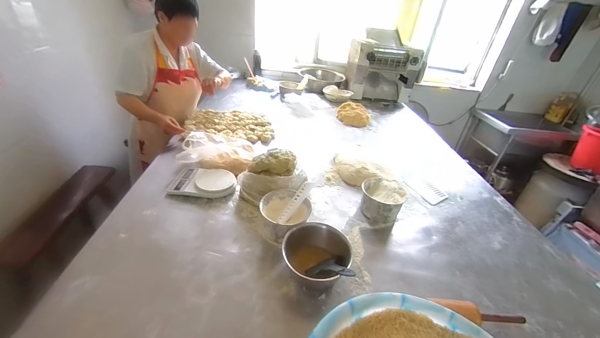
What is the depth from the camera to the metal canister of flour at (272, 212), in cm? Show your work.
Opposite edges: (279, 189), (279, 245)
Actual span parallel to the image plane ≈ 17.1 cm
Span in the image = 245 - 189 = 56 px
Focal length ≈ 270 px
Distance = focal length * actual span / span in the image = 270 * 17.1 / 56 = 82.4 cm
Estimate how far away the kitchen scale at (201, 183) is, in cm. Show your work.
Opposite edges: (171, 183), (236, 184)
Actual span parallel to the image plane ≈ 23.4 cm
Span in the image = sqrt((236 - 171)^2 + (184 - 183)^2) = 65 px
Distance = focal length * actual span / span in the image = 270 * 23.4 / 65 = 97.2 cm
